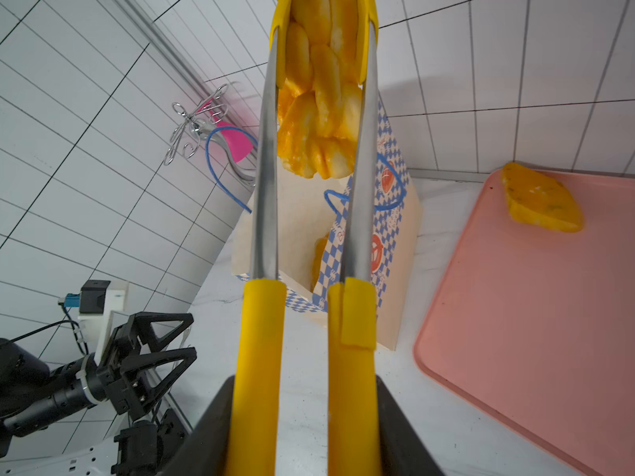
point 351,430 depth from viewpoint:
6.7 centimetres
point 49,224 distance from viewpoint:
57.2 centimetres
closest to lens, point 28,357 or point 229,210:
point 28,357
